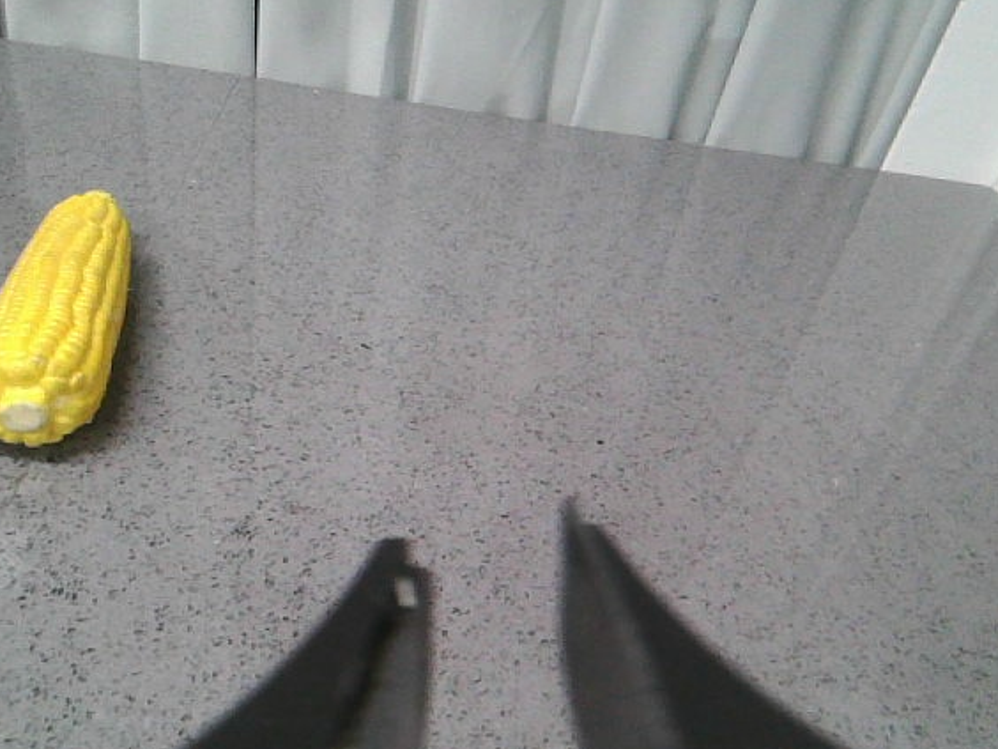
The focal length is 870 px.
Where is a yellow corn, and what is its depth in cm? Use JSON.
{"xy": [39, 360], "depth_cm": 32.2}
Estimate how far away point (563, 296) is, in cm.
51.2
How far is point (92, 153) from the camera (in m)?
0.558
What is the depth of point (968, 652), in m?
0.341
